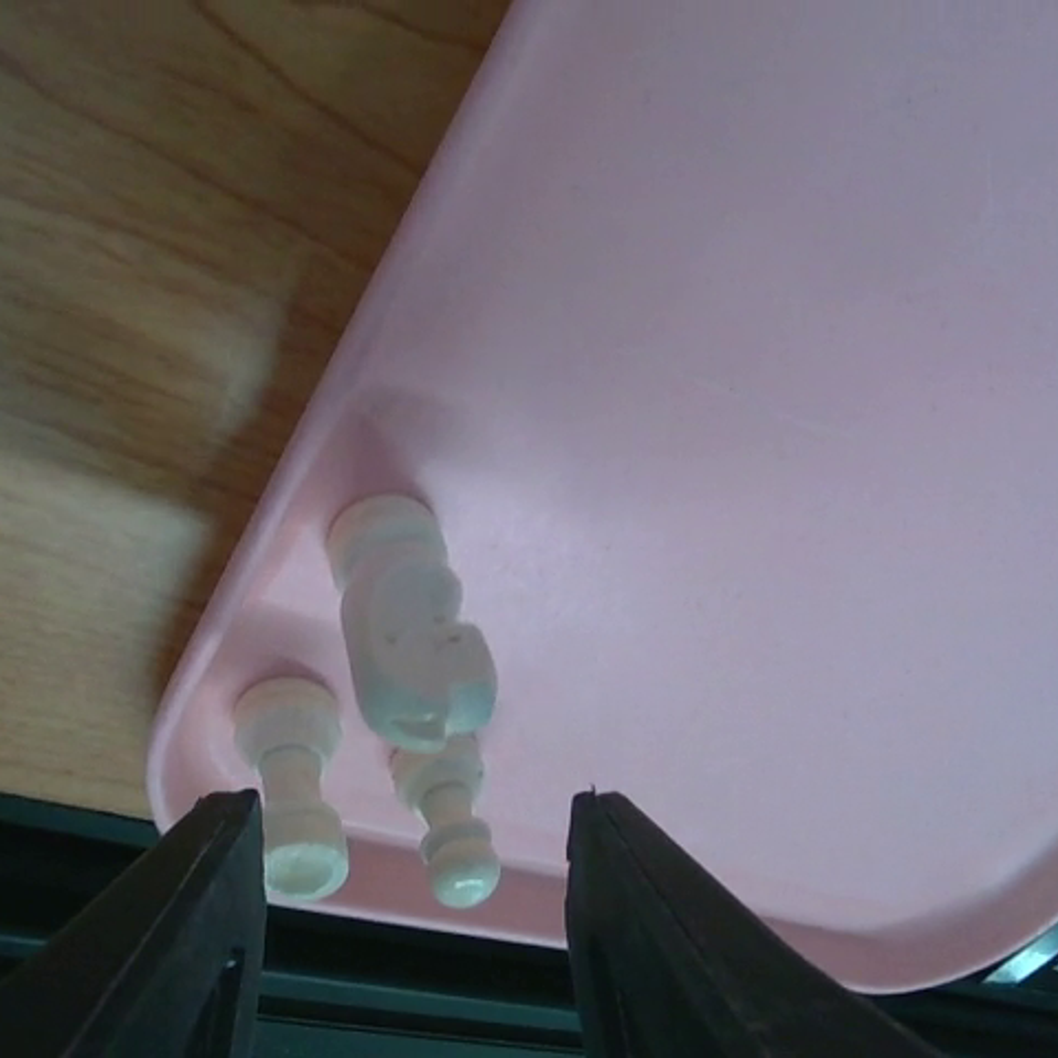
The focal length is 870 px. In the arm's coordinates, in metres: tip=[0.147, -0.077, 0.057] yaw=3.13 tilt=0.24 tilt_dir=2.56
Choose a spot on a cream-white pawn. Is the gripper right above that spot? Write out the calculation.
Cream-white pawn: pixel (285, 717)
Where the gripper would land: (360, 607)
Offset right in the picture ≈ -0.014 m
Offset up in the picture ≈ -0.013 m
Picture right, in the arm's axes = (cos(yaw), sin(yaw)) = (cos(3.13), sin(3.13)) = (-1.000, 0.012)
Picture up, in the arm's axes = (-sin(yaw), cos(yaw)) = (-0.012, -1.000)
Move = offset right × picture right + offset up × picture up = -0.014 × (-1.000, 0.012) + (-0.013) × (-0.012, -1.000) = (0.014, 0.013) m
New position = tip + move = (0.147, -0.077) + (0.014, 0.013) = (0.161, -0.064) m
Distance to move = √(0.014² + 0.013²) = 0.019 m
Lined up (within 0.02 m)? 0.019 < 0.02, so yes
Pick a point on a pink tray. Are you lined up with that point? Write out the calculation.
Pink tray: pixel (737, 340)
Where the gripper would land: (360, 607)
Offset right in the picture ≈ 0.054 m
Offset up in the picture ≈ 0.039 m
Picture right, in the arm's axes = (cos(yaw), sin(yaw)) = (cos(3.13), sin(3.13)) = (-1.000, 0.012)
Picture up, in the arm's axes = (-sin(yaw), cos(yaw)) = (-0.012, -1.000)
Move = offset right × picture right + offset up × picture up = 0.054 × (-1.000, 0.012) + 0.039 × (-0.012, -1.000) = (-0.054, -0.038) m
New position = tip + move = (0.147, -0.077) + (-0.054, -0.038) = (0.093, -0.115) m
Distance to move = √((-0.054)² + (-0.038)²) = 0.066 m
Lined up (within 0.02 m)? 0.066 ≥ 0.02, so no
